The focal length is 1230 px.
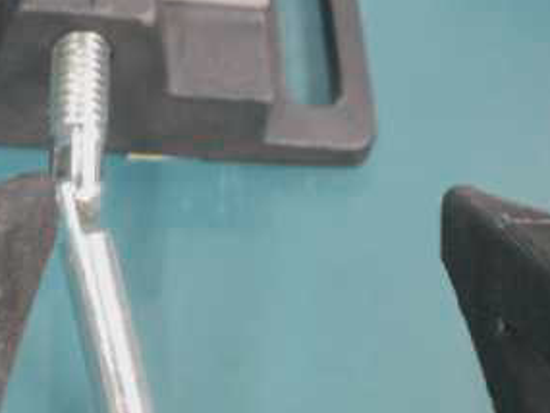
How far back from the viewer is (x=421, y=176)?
34.5 cm

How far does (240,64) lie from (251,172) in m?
0.032

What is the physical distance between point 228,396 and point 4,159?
0.085 meters

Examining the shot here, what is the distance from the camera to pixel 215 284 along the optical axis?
31.0 centimetres

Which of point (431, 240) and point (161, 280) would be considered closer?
point (161, 280)

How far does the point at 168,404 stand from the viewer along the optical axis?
0.290 m

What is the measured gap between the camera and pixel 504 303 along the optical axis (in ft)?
0.468

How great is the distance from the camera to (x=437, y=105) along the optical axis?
361mm

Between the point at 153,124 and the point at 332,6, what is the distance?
80 millimetres

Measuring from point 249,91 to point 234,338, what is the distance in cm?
6.3

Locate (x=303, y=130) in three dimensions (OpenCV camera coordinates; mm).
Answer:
(8, -21, 333)

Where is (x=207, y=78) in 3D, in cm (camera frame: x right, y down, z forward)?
(-1.7, -3.3, 31.3)

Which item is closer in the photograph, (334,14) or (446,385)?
(446,385)

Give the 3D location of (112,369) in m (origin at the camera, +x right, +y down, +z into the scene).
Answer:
(-0.034, 0.034, 0.256)

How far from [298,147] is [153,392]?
8.0 cm

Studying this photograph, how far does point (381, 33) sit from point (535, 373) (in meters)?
0.242

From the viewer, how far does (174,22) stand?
0.320m

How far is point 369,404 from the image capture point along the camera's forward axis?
30.2 cm

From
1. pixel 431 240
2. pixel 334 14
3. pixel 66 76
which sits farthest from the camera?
pixel 334 14

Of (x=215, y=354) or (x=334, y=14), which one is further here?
(x=334, y=14)

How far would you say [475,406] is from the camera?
30.8 cm

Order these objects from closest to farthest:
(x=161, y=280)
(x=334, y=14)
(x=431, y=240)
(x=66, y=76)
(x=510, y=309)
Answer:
(x=510, y=309)
(x=66, y=76)
(x=161, y=280)
(x=431, y=240)
(x=334, y=14)

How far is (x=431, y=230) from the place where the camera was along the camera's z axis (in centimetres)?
33.6
